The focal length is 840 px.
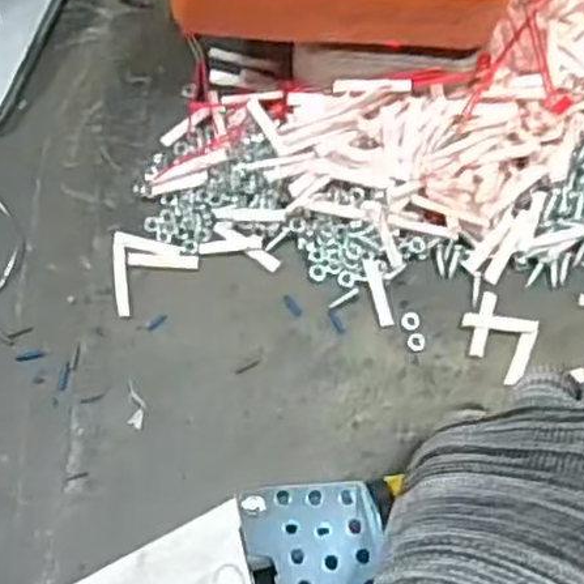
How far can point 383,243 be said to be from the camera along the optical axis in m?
0.35

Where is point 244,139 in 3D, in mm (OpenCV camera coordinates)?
(-20, -64, 357)

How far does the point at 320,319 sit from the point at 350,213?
0.148 ft

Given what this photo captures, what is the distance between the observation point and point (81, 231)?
0.35 meters

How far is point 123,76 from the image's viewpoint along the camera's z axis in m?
0.38

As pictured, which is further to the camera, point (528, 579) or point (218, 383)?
point (218, 383)

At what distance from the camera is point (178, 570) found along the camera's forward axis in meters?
0.28

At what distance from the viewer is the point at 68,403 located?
32.1 cm

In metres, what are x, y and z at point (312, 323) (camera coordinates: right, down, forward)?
(0.008, 0.013, 0.338)

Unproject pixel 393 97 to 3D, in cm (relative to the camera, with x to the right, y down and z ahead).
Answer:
(4.0, -7.8, 34.9)

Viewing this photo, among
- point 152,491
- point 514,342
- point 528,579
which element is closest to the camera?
point 528,579

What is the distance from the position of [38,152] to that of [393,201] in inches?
6.06

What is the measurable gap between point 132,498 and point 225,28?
18.3 cm

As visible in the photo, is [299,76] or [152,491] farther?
[299,76]

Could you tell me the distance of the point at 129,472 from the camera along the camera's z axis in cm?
31.0

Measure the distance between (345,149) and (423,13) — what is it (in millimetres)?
58

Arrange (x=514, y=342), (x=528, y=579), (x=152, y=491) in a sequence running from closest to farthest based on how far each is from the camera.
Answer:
(x=528, y=579) → (x=152, y=491) → (x=514, y=342)

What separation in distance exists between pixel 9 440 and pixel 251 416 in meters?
0.09

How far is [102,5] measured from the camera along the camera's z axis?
0.39m

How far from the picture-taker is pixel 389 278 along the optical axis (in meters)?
0.34

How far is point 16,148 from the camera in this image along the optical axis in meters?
0.36

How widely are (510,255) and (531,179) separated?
0.104 feet
